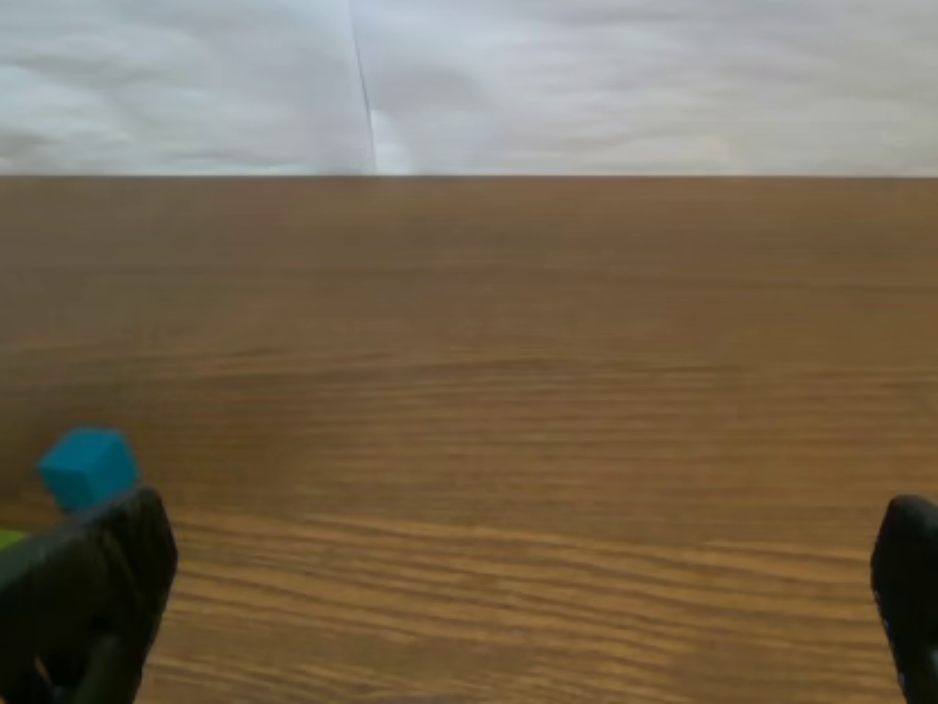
1. Moving forward 30 cm, would the gripper's fingertips stop short of the blue cube at (88,466)? Yes or no?
No.
2. Quick one: is the blue cube at (88,466) right or left of the gripper in the frame?
left
